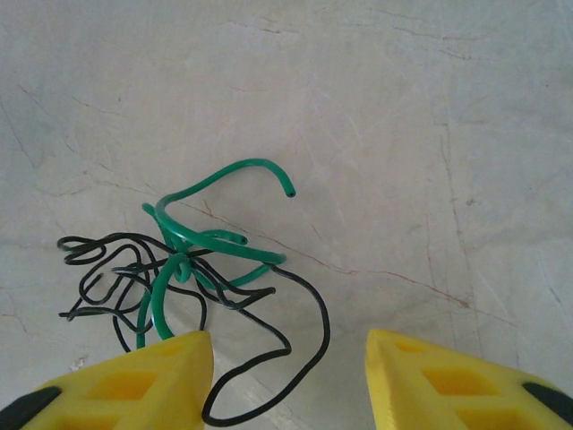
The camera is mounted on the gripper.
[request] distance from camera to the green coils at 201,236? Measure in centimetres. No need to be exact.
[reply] 12 cm.
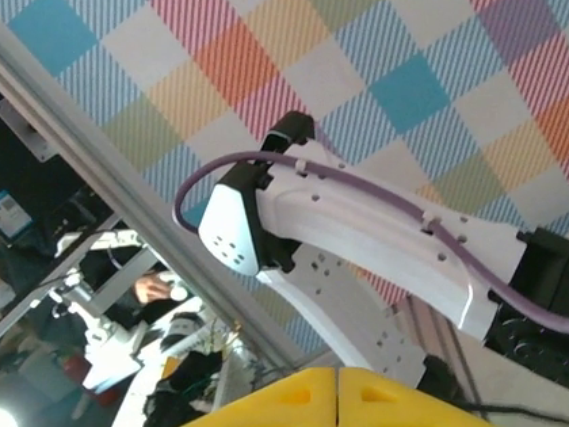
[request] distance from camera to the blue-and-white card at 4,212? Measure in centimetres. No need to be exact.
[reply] 88 cm.
